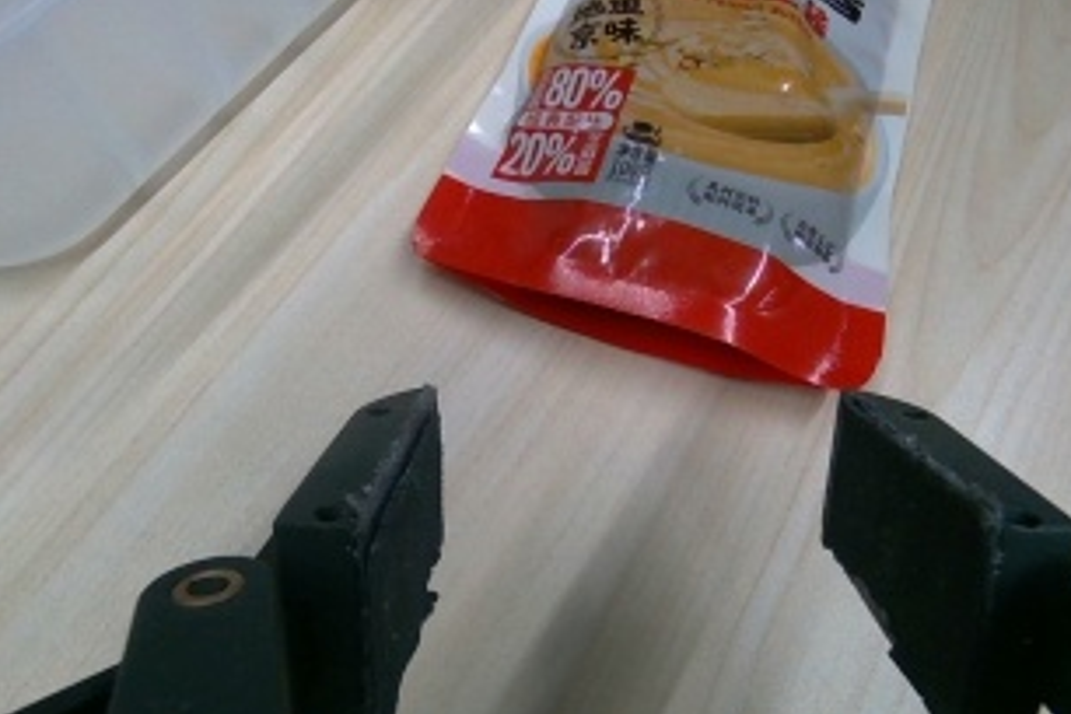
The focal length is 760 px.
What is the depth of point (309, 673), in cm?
7.1
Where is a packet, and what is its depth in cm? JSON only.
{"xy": [659, 197], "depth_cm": 13.9}
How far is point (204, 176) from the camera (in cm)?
15.9
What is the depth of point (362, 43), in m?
0.176
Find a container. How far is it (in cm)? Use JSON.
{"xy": [33, 92], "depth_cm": 11.3}
